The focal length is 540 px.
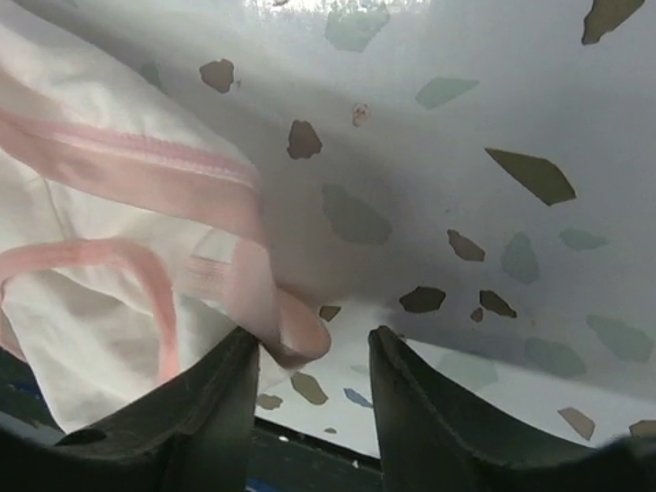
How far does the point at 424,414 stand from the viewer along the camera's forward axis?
8.4 cm

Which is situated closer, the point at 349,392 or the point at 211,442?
the point at 211,442

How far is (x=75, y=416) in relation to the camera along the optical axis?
197mm

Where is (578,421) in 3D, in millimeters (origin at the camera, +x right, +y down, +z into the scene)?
(67, 47, 143)

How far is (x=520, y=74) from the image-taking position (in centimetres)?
9.4

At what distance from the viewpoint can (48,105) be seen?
0.396 feet

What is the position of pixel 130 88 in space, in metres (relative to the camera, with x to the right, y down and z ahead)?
(-0.043, -0.034, 0.117)

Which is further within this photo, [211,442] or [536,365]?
[536,365]

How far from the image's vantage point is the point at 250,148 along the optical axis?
5.24 inches

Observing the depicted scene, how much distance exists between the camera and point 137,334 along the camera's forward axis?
179 mm

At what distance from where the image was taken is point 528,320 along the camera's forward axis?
0.422 ft

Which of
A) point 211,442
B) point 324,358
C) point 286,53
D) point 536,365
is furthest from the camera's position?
point 324,358

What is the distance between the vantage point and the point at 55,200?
0.17 meters

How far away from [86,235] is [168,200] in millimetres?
65

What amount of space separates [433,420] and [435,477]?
0.52 inches

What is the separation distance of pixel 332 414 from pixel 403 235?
0.323 ft

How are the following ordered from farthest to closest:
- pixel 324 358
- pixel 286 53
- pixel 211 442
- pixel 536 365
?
pixel 324 358 → pixel 536 365 → pixel 286 53 → pixel 211 442

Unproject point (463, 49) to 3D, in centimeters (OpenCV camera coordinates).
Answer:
(2.4, -3.4, 9.6)

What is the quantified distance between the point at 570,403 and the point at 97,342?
5.81 inches

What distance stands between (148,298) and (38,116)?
2.43 inches

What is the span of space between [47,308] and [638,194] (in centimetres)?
17.7

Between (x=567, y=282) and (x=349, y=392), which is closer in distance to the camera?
(x=567, y=282)

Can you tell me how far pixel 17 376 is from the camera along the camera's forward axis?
345mm
